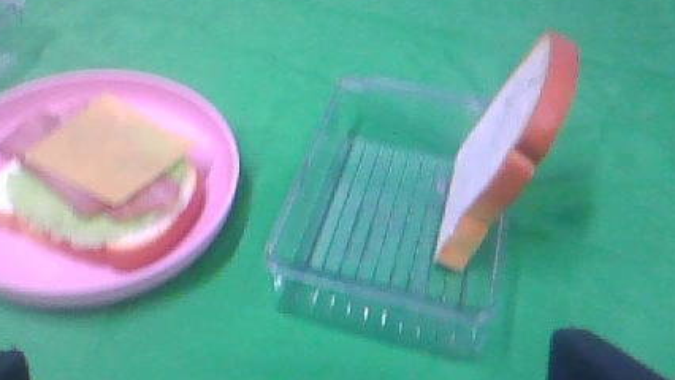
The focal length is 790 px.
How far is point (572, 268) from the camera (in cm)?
51.4
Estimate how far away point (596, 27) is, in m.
0.73
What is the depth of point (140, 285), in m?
0.47
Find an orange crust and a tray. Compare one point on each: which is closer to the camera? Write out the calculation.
Orange crust: pixel (517, 170), depth ≈ 44.7 cm
Tray: pixel (354, 233), depth ≈ 53.2 cm
Compare the depths: 44.7 < 53.2
Closer: orange crust
